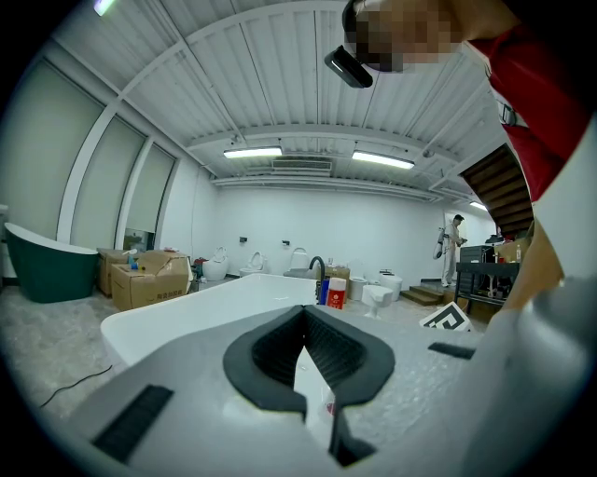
**How far from the spot at (430, 252) is the spot at (229, 244)? In metres, please.**
5.68

**Does this frame include the bathtub? True or false?**
True.

**What's the camera's distance to the spot at (279, 161)? In metres, please.**
2.85

**Can you see a red-and-white bottle? True or false?**
True.

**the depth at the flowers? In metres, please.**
No flowers in view.

**Is there a black faucet in view? True or false?**
True.

